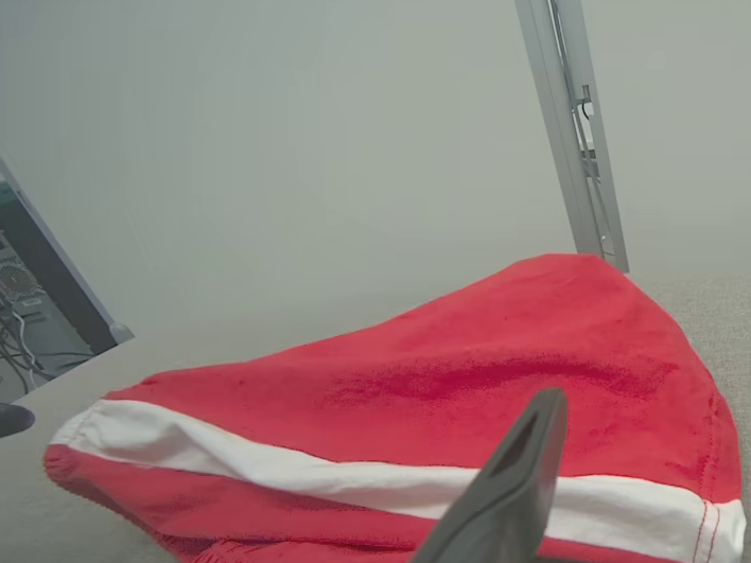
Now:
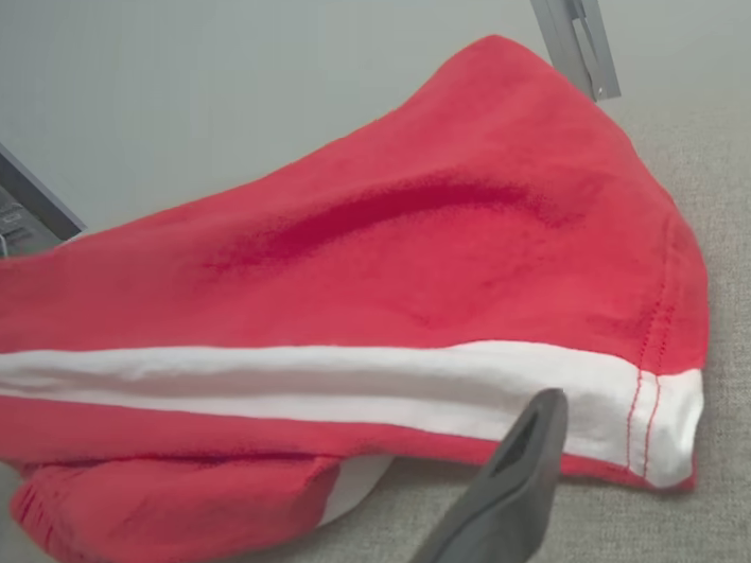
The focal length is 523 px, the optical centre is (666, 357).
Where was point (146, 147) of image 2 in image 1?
[194, 263]
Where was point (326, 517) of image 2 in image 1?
out of view
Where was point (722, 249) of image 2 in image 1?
hidden
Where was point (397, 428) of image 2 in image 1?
hidden
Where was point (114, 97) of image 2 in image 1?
[176, 218]
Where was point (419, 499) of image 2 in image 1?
out of view
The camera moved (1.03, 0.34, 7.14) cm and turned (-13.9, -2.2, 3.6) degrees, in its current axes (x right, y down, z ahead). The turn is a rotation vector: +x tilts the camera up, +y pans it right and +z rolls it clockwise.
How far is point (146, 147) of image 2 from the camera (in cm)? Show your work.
Same point in image 1: (194, 263)
Lens distortion: too large to triangulate
Estimated depth: about 76.5 cm
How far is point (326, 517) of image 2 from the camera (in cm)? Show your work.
Same point in image 1: out of view, so can't triangulate
Estimated depth: about 14.8 cm
